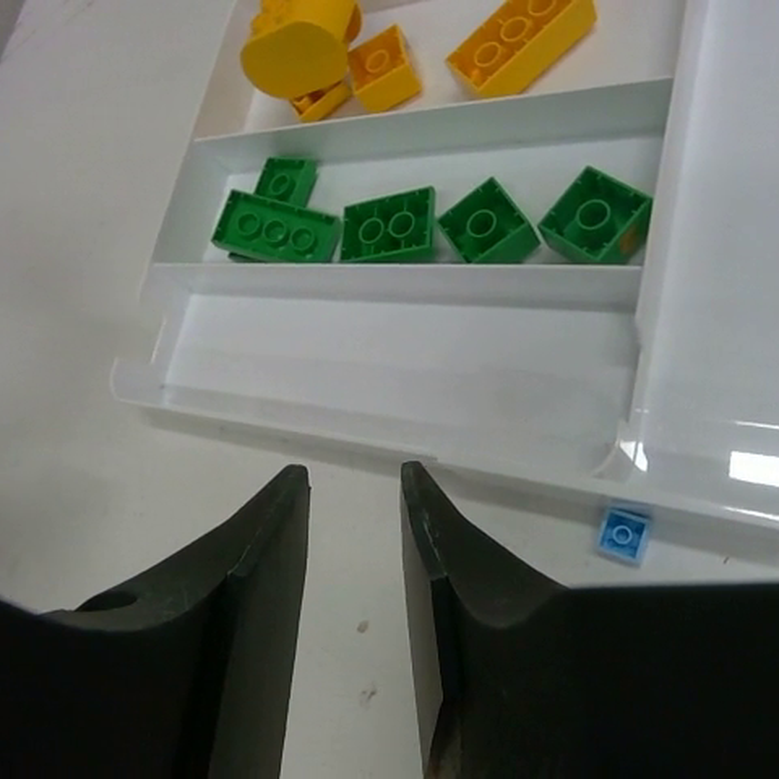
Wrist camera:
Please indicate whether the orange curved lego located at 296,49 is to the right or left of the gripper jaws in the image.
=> left
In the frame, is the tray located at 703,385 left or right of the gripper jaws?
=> right
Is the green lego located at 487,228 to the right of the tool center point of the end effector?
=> yep
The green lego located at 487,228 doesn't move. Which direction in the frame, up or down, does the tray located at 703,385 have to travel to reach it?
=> up
